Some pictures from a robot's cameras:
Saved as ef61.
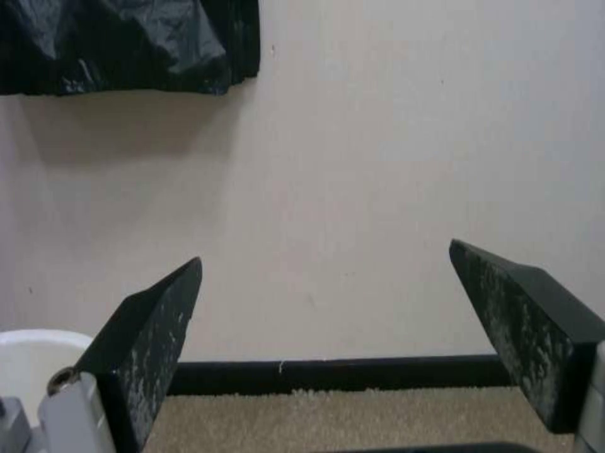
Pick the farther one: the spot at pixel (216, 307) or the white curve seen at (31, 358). The spot at pixel (216, 307)
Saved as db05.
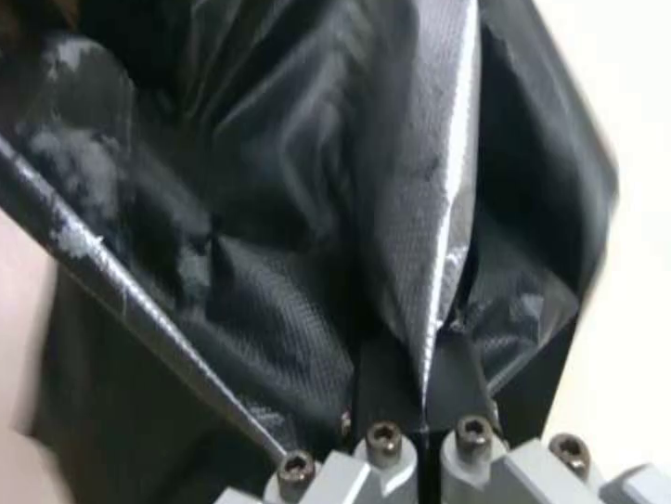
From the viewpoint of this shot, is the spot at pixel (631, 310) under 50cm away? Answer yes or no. Yes
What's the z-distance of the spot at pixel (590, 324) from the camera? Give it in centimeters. 22.9cm
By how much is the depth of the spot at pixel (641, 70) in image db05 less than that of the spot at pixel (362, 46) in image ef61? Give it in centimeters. 19.3cm
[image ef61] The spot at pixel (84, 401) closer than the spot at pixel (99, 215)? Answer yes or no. Yes
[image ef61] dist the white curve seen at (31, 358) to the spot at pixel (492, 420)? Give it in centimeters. 65.6cm
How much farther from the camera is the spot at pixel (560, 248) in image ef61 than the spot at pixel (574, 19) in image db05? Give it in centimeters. 29.2cm
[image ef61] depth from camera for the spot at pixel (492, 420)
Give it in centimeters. 53.2cm
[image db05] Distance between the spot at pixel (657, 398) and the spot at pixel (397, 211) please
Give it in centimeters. 18.6cm
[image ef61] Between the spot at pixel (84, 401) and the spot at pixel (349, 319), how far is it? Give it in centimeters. 51.3cm
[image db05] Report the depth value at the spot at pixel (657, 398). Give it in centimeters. 21.4cm
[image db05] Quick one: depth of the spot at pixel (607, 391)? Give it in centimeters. 22.5cm
